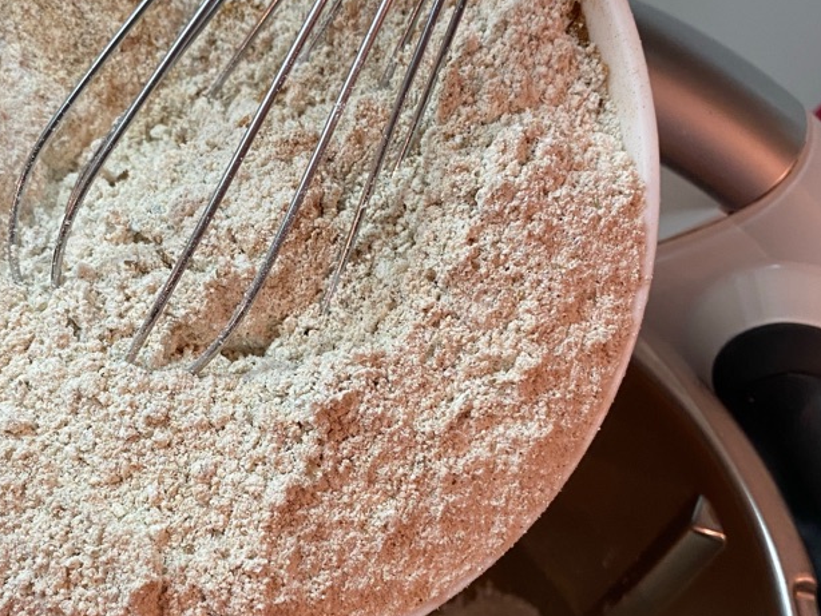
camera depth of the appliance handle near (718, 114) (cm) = 27.0
